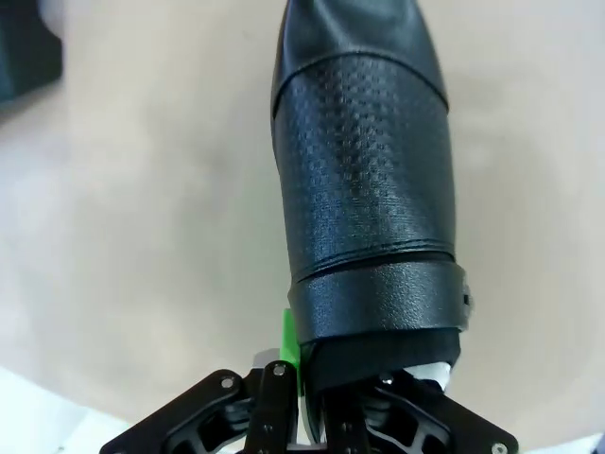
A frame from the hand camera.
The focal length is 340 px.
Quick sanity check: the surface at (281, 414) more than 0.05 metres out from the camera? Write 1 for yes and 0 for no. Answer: 1
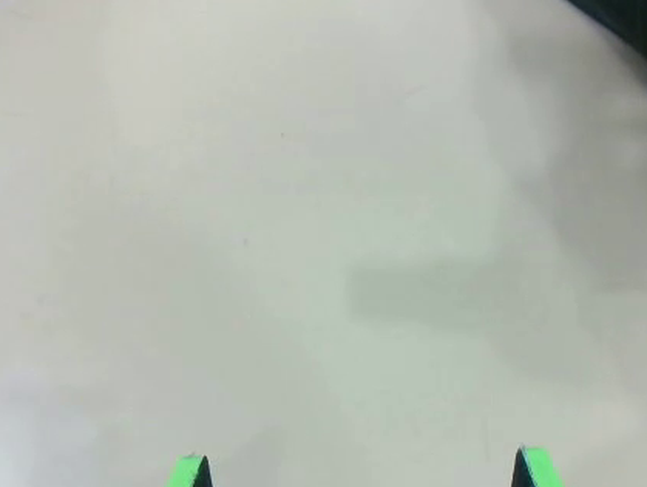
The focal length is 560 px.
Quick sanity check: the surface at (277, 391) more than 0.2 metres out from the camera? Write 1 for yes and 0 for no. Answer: 1
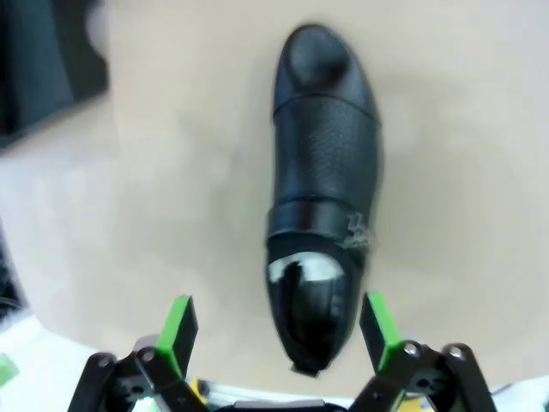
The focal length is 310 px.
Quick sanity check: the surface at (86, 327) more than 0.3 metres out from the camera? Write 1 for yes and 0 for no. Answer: 1
